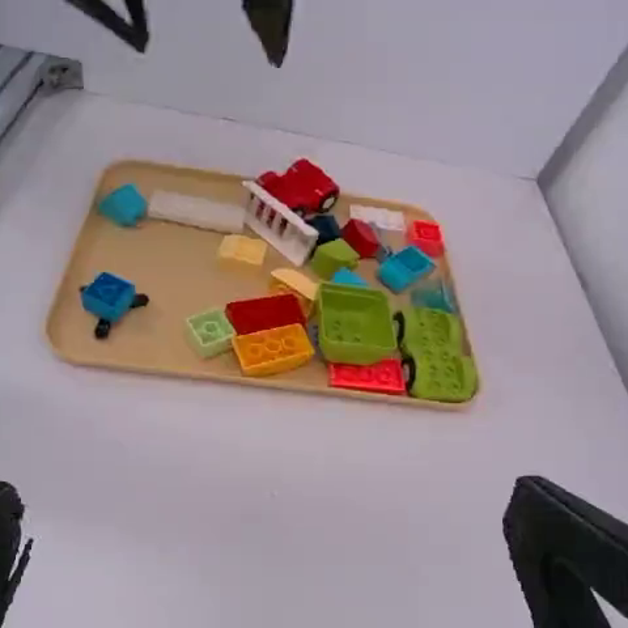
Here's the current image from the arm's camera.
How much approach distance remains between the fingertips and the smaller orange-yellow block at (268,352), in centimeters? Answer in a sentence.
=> Projected onto the approach axis, the distance from the fingertips to the smaller orange-yellow block at (268,352) comes to 29.7 centimeters.
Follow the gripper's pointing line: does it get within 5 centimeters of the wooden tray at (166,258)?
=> no
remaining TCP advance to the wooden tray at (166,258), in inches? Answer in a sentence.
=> Along the gripper's pointing direction, the wooden tray at (166,258) lies ahead of the fingertips by 15.8 inches.
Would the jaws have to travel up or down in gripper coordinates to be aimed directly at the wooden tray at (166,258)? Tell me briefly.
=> You'd move down.
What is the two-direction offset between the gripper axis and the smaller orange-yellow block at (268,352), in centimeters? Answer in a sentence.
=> It's 0.2 centimeters to the right and 13.5 centimeters down in the gripper's frame.
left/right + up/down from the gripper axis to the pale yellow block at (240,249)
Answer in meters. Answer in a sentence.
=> The gripper should go 0.025 meters to the left and 0.082 meters down.
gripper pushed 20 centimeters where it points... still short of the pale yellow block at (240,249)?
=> yes
